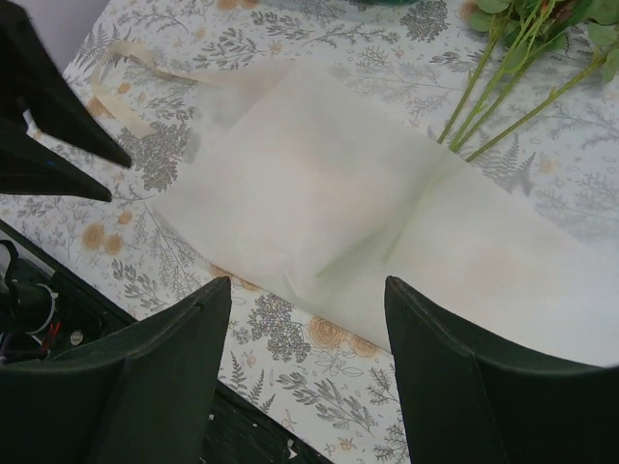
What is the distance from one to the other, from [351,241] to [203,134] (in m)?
0.259

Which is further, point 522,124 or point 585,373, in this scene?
point 522,124

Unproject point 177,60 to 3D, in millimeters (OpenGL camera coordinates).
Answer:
(-200, 266, -570)

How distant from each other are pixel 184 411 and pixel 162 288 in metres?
0.404

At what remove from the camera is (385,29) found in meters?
0.477

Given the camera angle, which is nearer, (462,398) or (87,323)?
(462,398)

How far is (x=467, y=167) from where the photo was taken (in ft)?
1.315

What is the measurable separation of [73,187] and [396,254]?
294 millimetres

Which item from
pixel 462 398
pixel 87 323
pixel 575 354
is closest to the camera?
pixel 462 398

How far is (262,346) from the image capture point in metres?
0.414

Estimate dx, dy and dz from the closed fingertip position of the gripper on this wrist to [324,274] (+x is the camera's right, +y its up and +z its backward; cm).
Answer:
(1.7, -2.2, -26.5)

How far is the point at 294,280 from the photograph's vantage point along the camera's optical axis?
42.2cm

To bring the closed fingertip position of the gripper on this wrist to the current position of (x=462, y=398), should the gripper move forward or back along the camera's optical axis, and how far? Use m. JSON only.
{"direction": "back", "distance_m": 0.077}

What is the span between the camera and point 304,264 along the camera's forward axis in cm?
42.4

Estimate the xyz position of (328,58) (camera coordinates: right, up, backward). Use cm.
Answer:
(2.4, 23.1, -49.0)

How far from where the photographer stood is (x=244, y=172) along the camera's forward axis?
1.575 ft

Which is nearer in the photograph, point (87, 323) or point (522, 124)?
point (522, 124)

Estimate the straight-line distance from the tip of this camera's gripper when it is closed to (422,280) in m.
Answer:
0.262

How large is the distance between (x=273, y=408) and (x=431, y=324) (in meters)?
0.343

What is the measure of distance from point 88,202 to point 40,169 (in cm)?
32.5

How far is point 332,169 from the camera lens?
0.446m

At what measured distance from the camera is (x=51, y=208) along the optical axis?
565mm

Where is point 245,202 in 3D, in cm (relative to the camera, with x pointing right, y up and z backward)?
(-7.9, 4.2, -46.8)

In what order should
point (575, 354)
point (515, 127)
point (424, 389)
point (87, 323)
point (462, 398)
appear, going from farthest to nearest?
point (87, 323) → point (515, 127) → point (575, 354) → point (424, 389) → point (462, 398)

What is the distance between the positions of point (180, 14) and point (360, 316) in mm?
545

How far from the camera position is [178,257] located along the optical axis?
0.475 metres

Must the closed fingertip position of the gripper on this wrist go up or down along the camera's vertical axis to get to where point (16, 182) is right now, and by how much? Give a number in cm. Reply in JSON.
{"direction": "up", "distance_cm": 5.7}
